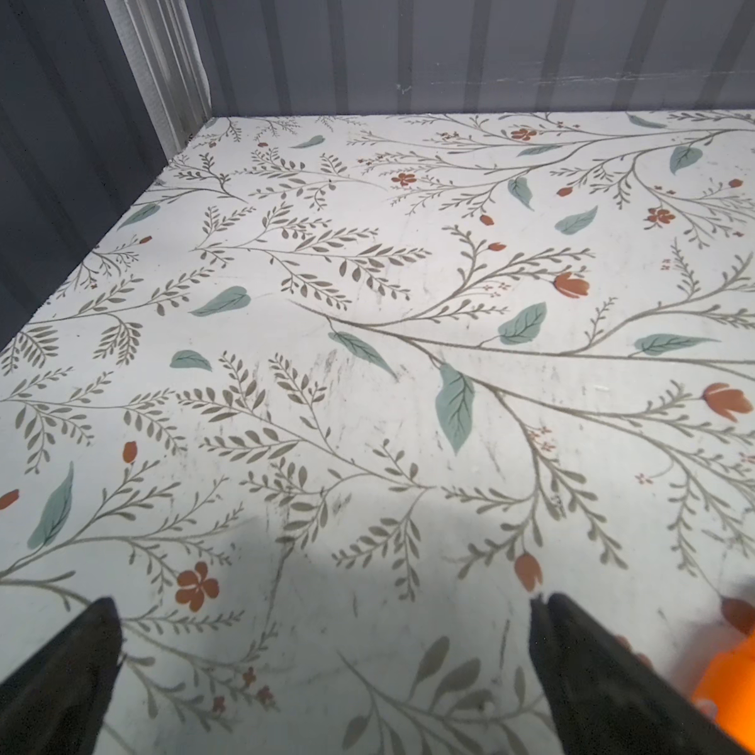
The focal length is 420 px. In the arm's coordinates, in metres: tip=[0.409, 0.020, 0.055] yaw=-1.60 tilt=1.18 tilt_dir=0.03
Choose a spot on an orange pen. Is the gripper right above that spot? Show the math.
Orange pen: at (745, 696)
Where the gripper would land: (342, 659)
Offset right in the image ≈ 0.096 m
Offset up in the image ≈ -0.011 m
Image right, in the arm's axes = (cos(yaw), sin(yaw)) = (cos(-1.60), sin(-1.60)) = (-0.029, -1.000)
Image up, in the arm's axes = (-sin(yaw), cos(yaw)) = (1.000, -0.029)
Move = offset right * image right + offset up * image up = 0.096 * (-0.029, -1.000) + (-0.011) * (1.000, -0.029) = (-0.014, -0.096) m
New position = tip + move = (0.409, 0.020) + (-0.014, -0.096) = (0.395, -0.076) m
Length of the move = sqrt((-0.014)^2 + (-0.096)^2) = 0.097 m
Lined up (within 0.02 m)? 0.097 >= 0.02, so no
